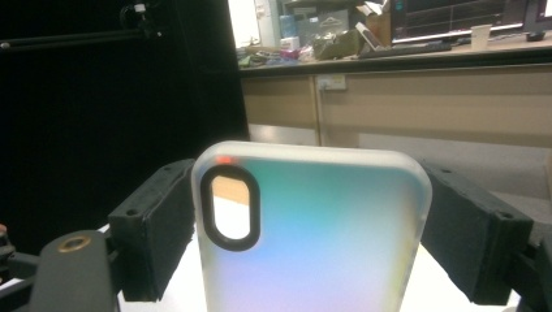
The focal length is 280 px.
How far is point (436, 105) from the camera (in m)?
1.378
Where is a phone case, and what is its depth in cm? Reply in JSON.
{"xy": [320, 258], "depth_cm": 8.6}
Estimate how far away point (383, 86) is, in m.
1.472
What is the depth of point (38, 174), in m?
1.009
